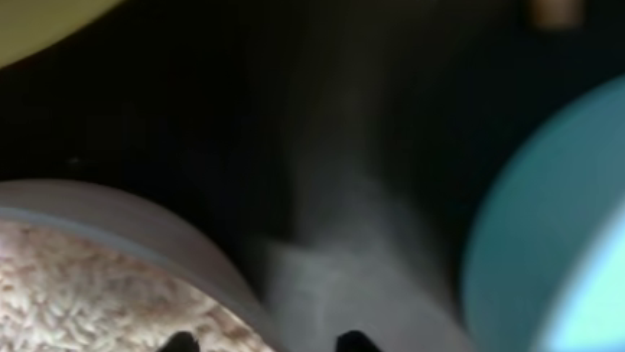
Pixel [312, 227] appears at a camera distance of 0.113 metres.
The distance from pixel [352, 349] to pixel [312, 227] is 0.035 metres.
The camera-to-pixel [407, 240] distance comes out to 0.118 metres.
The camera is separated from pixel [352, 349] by 0.083 metres.
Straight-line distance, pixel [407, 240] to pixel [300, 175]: 0.032 metres.
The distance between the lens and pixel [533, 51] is 0.109 metres.
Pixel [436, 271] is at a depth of 0.122 metres.
